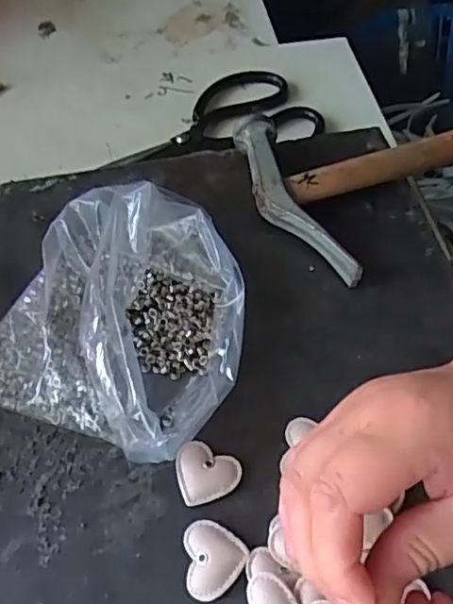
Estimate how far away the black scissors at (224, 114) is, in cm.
49.3
